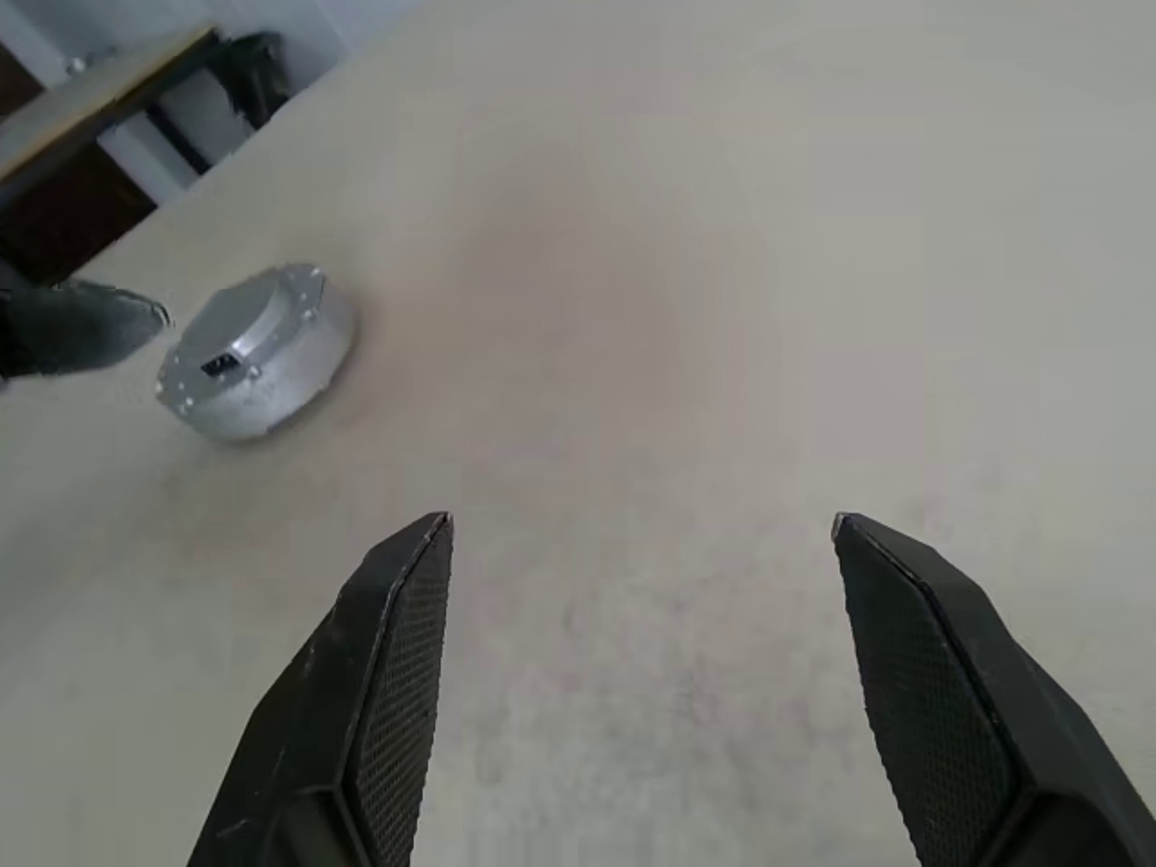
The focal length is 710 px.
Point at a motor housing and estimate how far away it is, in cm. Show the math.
Location: (253, 353)
Edges: (188, 422), (330, 281)
Size in pixels = √((330 - 188)² + (422 - 281)²) = 200 px
Physical size ≈ 8.4 cm
Distance from the camera = focal length · physical size / size in pixels = 710 · 8.4 / 200 = 29.8 cm
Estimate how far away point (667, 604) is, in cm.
18.1
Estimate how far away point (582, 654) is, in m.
0.18
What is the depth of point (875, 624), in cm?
9.0
